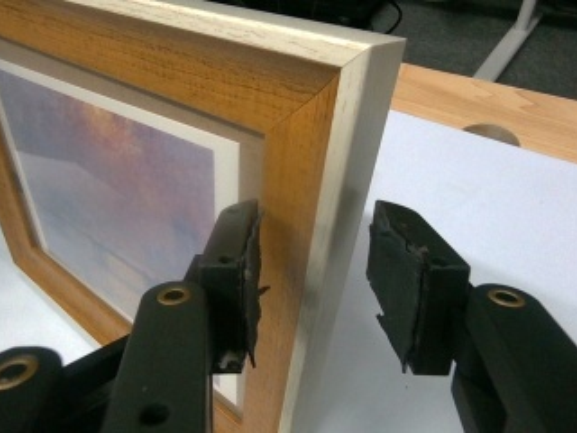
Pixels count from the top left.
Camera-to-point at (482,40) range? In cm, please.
~147.3 cm
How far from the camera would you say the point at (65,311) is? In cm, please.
~25.1 cm
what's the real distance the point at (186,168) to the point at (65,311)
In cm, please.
~19.1 cm
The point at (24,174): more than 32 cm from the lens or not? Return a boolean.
false
